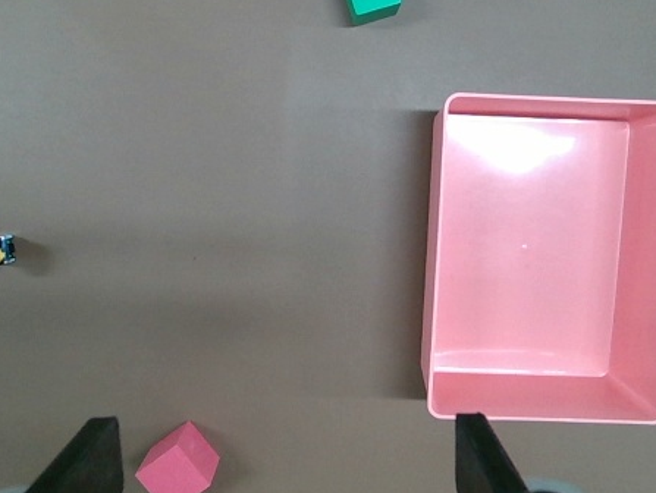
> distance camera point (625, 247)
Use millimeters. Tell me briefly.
About 641 millimeters.
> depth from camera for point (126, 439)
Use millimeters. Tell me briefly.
It's roughly 686 millimeters from the lens.
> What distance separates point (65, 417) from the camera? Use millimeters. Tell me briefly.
Its depth is about 681 millimeters.
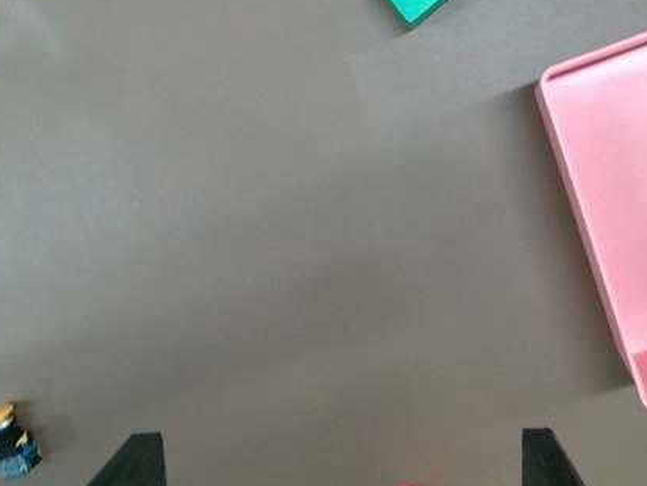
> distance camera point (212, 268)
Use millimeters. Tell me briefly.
About 672 millimeters.
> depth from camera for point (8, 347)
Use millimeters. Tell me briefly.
It's roughly 737 millimeters from the lens.
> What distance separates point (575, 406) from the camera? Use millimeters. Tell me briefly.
Its depth is about 634 millimeters.
